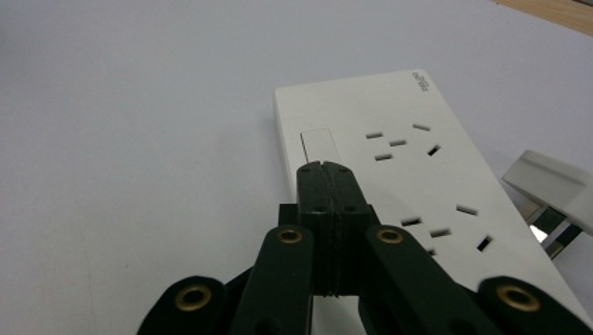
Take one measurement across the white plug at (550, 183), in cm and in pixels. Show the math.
Physical size ≈ 3.4 cm
Opposite edges: (532, 151), (578, 231)
Size in the image = √((578 - 532)² + (231 - 151)²) = 92 px
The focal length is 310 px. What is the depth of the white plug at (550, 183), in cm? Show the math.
Distance = focal length · physical size / size in the image = 310 · 3.4 / 92 = 11.5 cm
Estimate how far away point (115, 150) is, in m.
0.170
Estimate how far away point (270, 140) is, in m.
0.172
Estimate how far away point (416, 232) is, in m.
0.113
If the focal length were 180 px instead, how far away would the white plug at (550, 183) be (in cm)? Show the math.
Distance = focal length · physical size / size in the image = 180 · 3.4 / 92 = 6.7 cm
